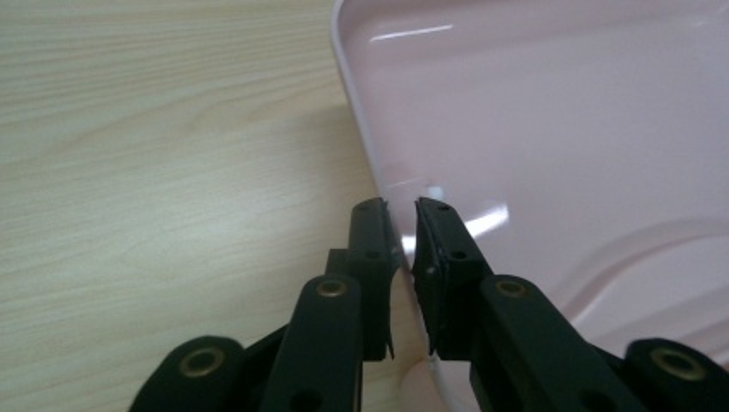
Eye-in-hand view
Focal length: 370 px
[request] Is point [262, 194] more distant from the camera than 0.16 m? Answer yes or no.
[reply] Yes.
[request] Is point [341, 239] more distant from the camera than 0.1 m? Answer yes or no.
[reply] Yes.
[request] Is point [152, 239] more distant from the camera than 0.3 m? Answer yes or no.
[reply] No.
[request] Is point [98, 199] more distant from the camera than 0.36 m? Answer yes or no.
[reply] No.
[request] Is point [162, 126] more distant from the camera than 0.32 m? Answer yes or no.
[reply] No.
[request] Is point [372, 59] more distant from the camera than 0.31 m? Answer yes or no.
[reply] No.
